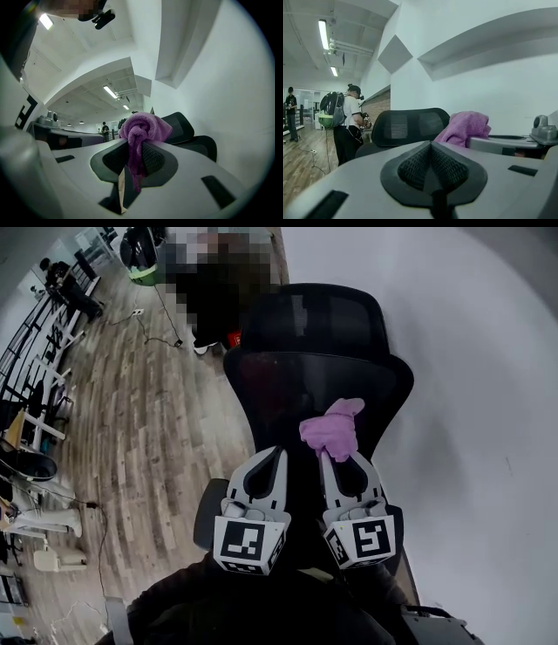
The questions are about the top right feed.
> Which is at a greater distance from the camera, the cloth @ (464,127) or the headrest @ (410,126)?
headrest
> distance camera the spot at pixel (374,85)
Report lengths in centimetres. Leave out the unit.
172.5
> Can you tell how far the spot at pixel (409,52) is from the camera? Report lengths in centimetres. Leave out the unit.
56.8
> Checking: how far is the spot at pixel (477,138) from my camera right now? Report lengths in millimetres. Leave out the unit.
118
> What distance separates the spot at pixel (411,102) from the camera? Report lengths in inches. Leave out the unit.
25.0
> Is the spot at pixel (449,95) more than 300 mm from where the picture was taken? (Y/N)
Y
